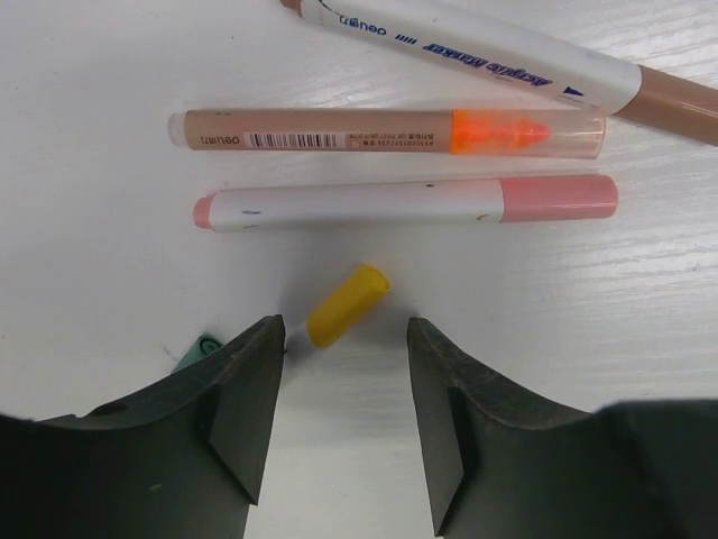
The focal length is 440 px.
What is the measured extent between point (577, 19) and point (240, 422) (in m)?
0.127

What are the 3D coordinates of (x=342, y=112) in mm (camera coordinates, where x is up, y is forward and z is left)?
(44, 119, 5)

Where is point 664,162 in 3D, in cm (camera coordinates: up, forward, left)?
(3.1, 11.9, -8.3)

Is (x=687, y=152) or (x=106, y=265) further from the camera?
(x=106, y=265)

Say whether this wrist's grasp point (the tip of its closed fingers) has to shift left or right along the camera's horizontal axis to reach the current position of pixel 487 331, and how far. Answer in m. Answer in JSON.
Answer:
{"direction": "right", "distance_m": 0.047}

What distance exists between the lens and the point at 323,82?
12.2cm

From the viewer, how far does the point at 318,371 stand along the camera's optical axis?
160mm

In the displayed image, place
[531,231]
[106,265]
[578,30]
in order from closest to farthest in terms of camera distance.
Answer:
1. [578,30]
2. [531,231]
3. [106,265]

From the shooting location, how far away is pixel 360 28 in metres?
0.111

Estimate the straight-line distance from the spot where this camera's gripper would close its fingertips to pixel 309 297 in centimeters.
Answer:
1.5

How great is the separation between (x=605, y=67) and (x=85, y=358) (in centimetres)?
20.0

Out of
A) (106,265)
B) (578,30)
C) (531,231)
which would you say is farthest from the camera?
(106,265)

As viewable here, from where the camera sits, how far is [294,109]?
12.2 centimetres

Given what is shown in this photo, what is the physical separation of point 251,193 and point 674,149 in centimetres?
11.9

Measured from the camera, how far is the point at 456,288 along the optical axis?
0.141 metres

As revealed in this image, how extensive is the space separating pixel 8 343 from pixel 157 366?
2.48 inches

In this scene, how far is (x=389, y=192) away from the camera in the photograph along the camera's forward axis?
12.7 centimetres

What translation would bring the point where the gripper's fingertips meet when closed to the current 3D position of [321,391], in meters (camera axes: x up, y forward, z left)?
(-0.027, 0.014, 0.009)

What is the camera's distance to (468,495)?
0.071 meters

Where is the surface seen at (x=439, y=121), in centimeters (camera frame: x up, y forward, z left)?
(4.1, 11.5, -2.0)

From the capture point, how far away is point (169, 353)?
6.53 inches

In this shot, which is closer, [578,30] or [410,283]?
[578,30]

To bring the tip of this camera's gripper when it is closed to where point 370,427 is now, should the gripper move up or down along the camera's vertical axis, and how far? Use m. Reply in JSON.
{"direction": "down", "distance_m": 0.042}

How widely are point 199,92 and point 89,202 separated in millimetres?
56

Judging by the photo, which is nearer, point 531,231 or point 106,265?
point 531,231

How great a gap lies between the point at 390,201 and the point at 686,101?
0.077 metres

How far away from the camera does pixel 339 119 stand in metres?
0.119
